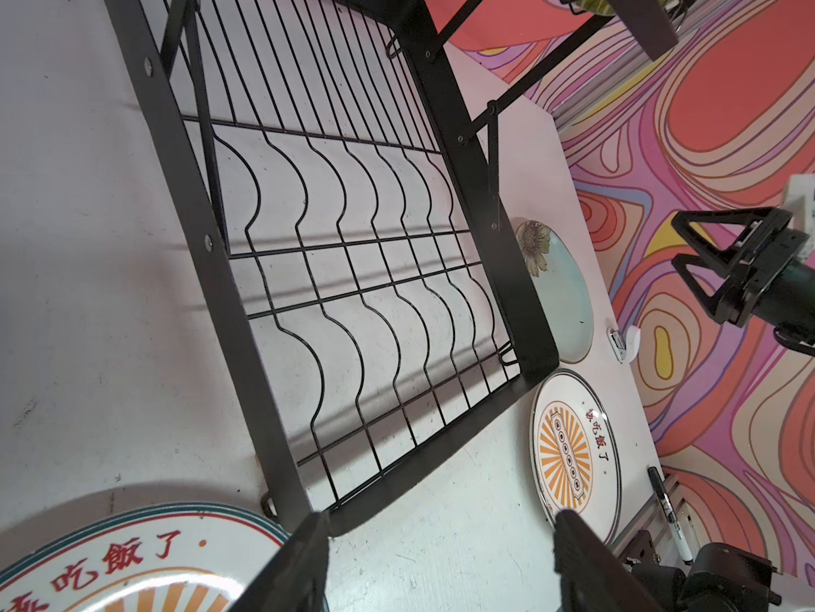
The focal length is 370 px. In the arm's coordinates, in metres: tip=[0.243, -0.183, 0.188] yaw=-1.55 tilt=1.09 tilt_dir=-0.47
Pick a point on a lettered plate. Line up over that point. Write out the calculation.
Lettered plate: pixel (126, 589)
Going straight down, the gripper lands at: (238, 522)
Error right in the picture ≈ -0.041 m
Error up in the picture ≈ -0.025 m
Picture right, in the arm's axes = (cos(yaw), sin(yaw)) = (cos(-1.55), sin(-1.55)) = (0.021, -1.000)
Picture up, in the arm's axes = (-sin(yaw), cos(yaw)) = (1.000, 0.021)
Move = error right · picture right + error up · picture up = -0.041 · (0.021, -1.000) + (-0.025) · (1.000, 0.021) = (-0.026, 0.040) m
New position = tip + move = (0.243, -0.183) + (-0.026, 0.040) = (0.217, -0.143) m
Length of the move = √((-0.026)² + 0.040²) = 0.048 m
Lined up before the move (within 0.02 m)? 0.048 ≥ 0.02, so no
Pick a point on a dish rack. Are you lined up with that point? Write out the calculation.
Dish rack: pixel (371, 298)
Going straight down, the gripper lands at: (238, 522)
Error right in the picture ≈ 0.066 m
Error up in the picture ≈ 0.152 m
Picture right, in the arm's axes = (cos(yaw), sin(yaw)) = (cos(-1.55), sin(-1.55)) = (0.021, -1.000)
Picture up, in the arm's axes = (-sin(yaw), cos(yaw)) = (1.000, 0.021)
Move = error right · picture right + error up · picture up = 0.066 · (0.021, -1.000) + 0.152 · (1.000, 0.021) = (0.153, -0.063) m
New position = tip + move = (0.243, -0.183) + (0.153, -0.063) = (0.396, -0.246) m
Length of the move = √(0.153² + (-0.063)²) = 0.165 m
Lined up (within 0.02 m)? 0.165 ≥ 0.02, so no
